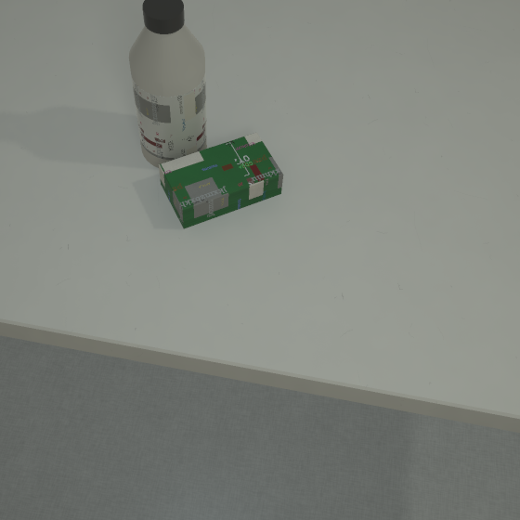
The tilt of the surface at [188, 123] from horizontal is 90°.
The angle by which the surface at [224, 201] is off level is 89°.
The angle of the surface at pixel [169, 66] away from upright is 29°.
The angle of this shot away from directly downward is 32°.
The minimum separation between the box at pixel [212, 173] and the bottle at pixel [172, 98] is 0.7 cm.
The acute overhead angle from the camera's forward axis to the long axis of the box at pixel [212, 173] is 60°.
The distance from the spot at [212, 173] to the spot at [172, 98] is 7.2 cm.
